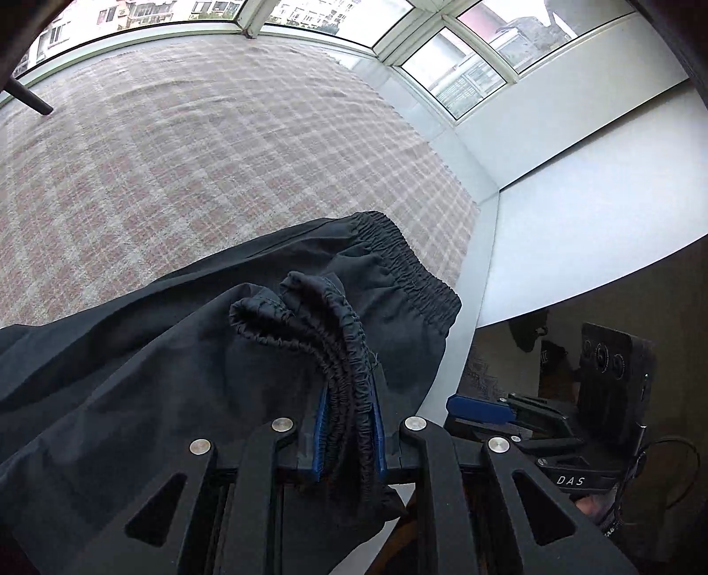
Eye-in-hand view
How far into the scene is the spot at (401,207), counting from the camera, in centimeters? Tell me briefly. Looking through the camera, the spot at (401,207) is about 39.5 centimeters away.
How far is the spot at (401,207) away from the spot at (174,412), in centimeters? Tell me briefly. As the crow flies, the spot at (401,207) to the spot at (174,412) is 38.3 centimeters.
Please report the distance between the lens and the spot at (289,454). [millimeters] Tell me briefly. The range from the camera to the spot at (289,454) is 65 millimeters.
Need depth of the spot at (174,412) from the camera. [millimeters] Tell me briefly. In camera coordinates, the spot at (174,412) has a depth of 126 millimeters.
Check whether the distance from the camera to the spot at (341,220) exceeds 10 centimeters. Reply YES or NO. YES
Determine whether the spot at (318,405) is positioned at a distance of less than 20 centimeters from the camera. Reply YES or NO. YES
